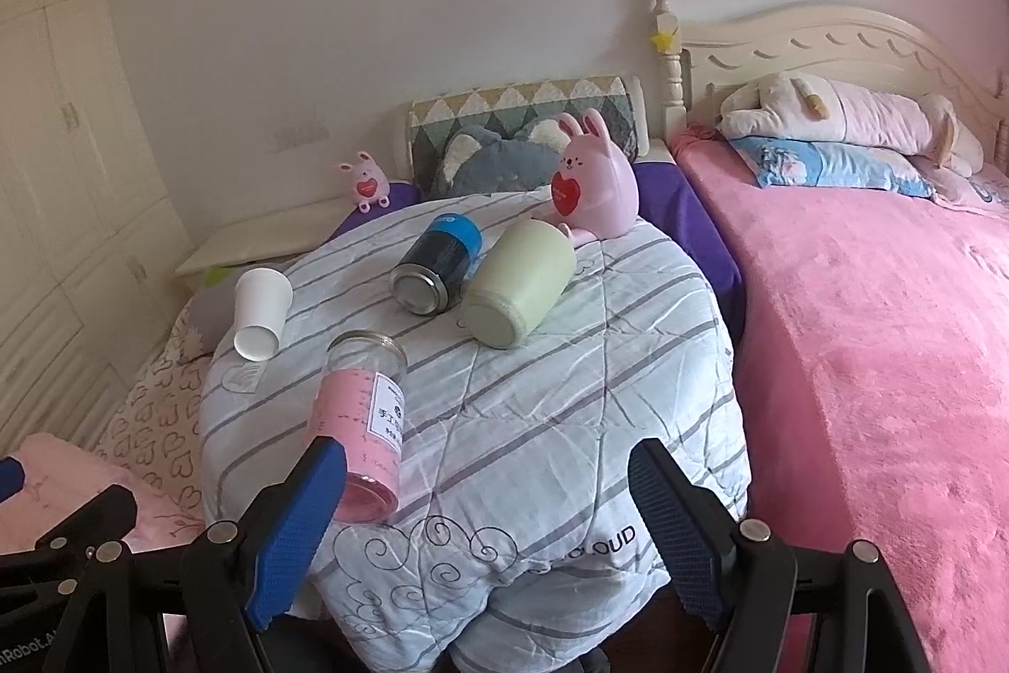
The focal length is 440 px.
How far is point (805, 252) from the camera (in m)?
0.630
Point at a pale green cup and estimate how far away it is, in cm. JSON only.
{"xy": [519, 281], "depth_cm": 35.1}
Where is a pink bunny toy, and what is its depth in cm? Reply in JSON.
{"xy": [593, 182], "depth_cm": 45.0}
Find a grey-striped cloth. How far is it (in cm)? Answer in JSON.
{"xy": [515, 552], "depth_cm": 24.6}
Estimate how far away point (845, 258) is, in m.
0.589
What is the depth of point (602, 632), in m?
0.276
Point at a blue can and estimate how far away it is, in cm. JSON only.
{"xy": [428, 278], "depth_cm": 40.9}
